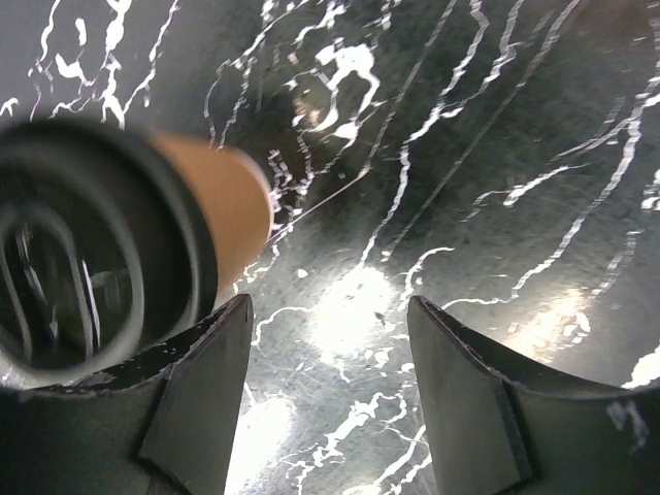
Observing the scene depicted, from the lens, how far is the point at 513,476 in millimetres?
67

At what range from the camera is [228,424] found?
0.115 m

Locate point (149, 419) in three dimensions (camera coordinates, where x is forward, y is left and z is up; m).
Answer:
(0.067, 0.031, -0.028)

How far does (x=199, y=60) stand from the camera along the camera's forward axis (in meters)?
0.192

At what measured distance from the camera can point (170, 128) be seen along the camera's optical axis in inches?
8.09

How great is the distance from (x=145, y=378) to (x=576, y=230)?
17.4cm

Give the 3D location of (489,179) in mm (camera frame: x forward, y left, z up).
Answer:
(176, -68, 31)

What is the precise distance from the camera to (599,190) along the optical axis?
6.55 inches

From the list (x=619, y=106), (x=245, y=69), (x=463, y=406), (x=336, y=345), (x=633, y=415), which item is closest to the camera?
(x=633, y=415)

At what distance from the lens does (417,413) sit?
21.5 cm

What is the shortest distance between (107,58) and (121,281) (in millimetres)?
154

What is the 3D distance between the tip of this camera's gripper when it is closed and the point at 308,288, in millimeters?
63

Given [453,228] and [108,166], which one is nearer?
[108,166]

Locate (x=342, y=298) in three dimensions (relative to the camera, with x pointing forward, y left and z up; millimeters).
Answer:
(208, -5, -24)

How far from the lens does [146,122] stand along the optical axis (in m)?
0.208

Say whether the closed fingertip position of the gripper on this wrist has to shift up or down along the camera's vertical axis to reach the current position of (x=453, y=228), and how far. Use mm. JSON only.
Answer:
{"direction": "up", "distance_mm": 30}

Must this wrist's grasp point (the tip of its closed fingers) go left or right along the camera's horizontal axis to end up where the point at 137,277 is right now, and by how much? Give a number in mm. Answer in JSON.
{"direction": "left", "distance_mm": 50}

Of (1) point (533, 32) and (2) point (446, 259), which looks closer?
(1) point (533, 32)

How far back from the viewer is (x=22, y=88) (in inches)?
8.68

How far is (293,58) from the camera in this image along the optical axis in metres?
0.182

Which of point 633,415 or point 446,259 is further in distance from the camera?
point 446,259

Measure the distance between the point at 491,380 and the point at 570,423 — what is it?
26 mm

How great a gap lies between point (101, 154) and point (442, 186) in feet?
0.437

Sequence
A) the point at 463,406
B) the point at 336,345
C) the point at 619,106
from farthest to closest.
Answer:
the point at 336,345
the point at 619,106
the point at 463,406

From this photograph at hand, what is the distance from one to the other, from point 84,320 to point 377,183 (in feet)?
0.421

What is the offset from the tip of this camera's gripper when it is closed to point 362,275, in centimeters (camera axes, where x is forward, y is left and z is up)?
(5.3, -1.6, 0.7)

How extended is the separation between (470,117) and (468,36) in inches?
1.24
